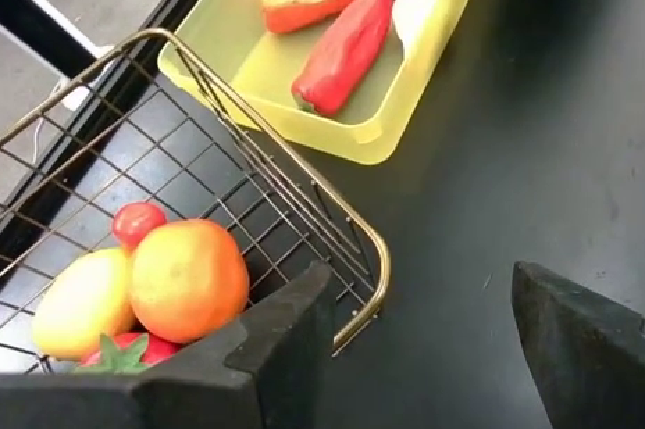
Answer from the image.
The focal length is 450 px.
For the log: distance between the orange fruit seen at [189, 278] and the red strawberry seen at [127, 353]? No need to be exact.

53 millimeters

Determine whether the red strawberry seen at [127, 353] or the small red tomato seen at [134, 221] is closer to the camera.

the red strawberry

